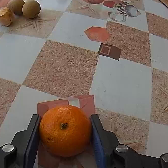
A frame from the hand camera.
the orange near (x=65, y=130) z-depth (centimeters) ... 9
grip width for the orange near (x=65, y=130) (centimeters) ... 3
